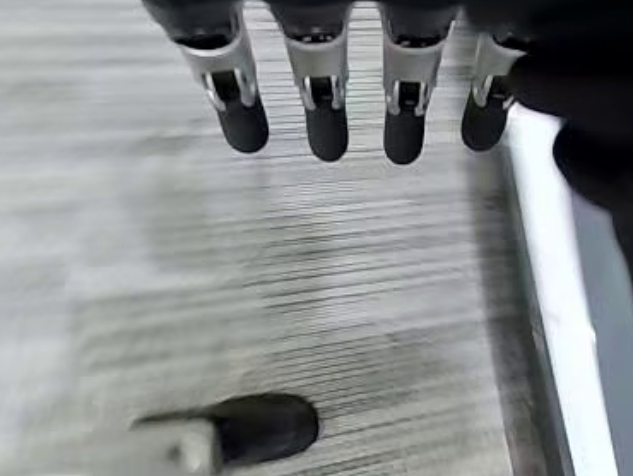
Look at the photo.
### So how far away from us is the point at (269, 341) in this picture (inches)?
About 23.4 in

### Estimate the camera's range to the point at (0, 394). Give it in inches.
About 22.6 in

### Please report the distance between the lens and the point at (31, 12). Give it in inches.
About 25.3 in

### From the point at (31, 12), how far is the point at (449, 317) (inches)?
About 22.1 in

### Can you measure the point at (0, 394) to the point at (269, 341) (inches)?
About 10.1 in

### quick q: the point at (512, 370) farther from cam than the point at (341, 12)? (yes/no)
Yes

